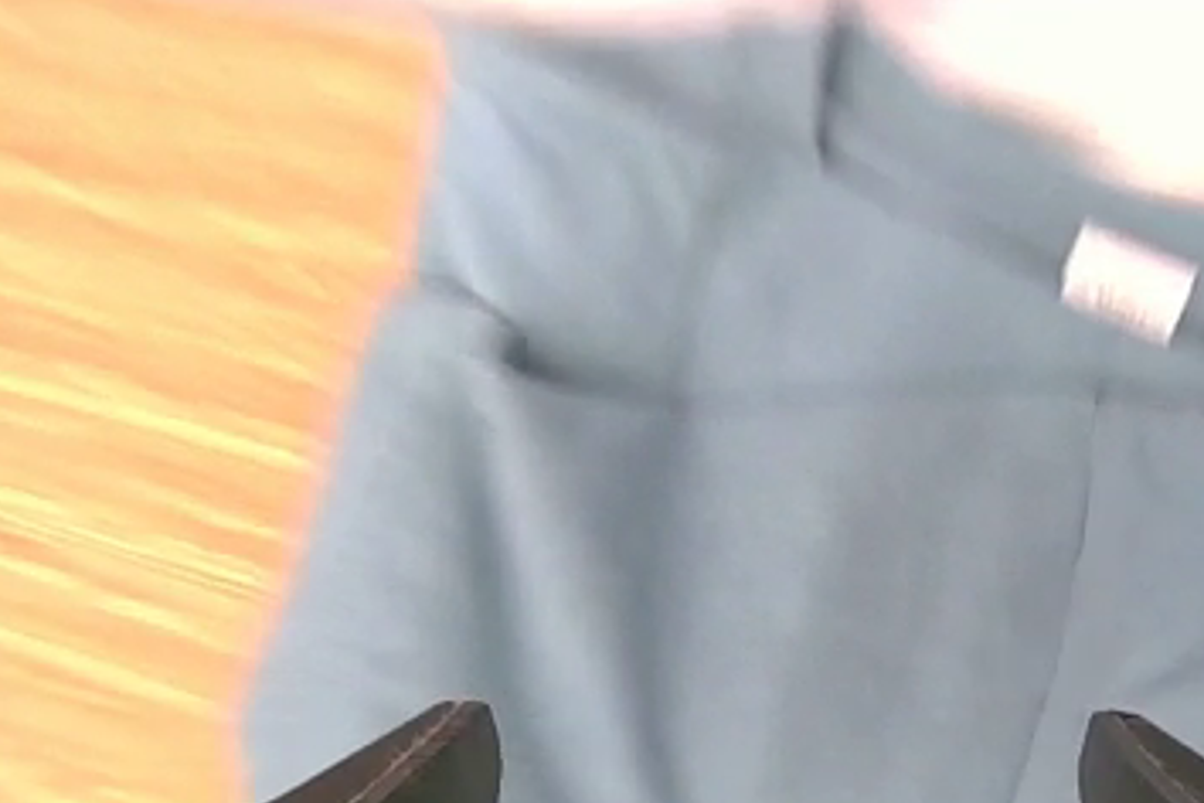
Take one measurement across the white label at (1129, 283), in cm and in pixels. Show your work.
Physical size ≈ 2.8 cm
Endpoints: (1070, 258), (1186, 308)
Size in the image = √((1186 − 1070)² + (308 − 258)²) = 126 px
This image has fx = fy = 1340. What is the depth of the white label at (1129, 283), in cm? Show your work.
Distance from the camera = focal length × physical size / size in the image = 1340 × 2.8 / 126 = 29.8 cm
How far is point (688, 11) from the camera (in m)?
0.325
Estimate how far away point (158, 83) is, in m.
0.355
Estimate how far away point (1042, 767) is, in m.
0.285
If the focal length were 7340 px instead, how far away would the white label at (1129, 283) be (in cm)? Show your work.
Distance from the camera = focal length × physical size / size in the image = 7340 × 2.8 / 126 = 163.1 cm
